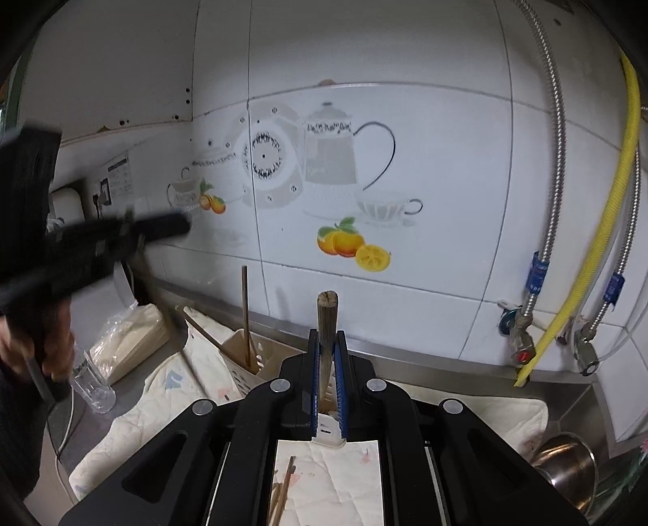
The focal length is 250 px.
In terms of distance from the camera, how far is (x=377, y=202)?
0.914ft

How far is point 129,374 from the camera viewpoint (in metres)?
0.42

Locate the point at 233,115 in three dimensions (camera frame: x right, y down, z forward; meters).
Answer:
(-0.129, -0.231, 0.288)

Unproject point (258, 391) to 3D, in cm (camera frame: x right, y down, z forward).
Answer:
(-2.2, 3.8, 7.4)

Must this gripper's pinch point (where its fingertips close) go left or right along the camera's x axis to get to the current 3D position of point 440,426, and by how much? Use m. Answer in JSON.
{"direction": "right", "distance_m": 0.035}

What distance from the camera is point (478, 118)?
186 mm

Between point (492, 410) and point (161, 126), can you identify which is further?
point (492, 410)

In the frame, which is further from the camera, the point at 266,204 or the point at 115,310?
the point at 115,310

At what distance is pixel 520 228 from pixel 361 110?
8.92 inches

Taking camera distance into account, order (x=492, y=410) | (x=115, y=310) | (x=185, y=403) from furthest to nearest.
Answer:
(x=115, y=310) > (x=185, y=403) > (x=492, y=410)

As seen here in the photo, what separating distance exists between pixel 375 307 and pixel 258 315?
21.8 centimetres

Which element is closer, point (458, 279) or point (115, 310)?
point (458, 279)

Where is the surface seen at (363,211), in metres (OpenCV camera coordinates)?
(0.048, -0.077, 0.291)

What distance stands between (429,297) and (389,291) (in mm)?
56

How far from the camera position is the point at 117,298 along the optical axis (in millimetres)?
483

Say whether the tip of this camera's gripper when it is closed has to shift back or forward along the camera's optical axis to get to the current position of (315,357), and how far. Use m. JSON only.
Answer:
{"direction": "back", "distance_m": 0.028}

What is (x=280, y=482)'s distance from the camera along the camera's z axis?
263 mm

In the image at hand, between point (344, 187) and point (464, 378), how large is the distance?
32.2 cm

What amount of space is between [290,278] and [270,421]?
0.33 metres

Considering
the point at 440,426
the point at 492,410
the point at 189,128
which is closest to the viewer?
the point at 440,426

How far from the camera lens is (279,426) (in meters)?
0.07

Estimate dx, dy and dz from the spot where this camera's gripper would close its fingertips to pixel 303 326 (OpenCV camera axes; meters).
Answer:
(-0.035, 0.050, 0.288)

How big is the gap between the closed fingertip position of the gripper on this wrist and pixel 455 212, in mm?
217

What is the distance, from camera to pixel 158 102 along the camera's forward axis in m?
0.24

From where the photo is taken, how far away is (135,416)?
32.0cm

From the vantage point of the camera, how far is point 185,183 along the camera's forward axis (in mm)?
382

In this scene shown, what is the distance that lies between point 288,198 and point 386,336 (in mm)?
245
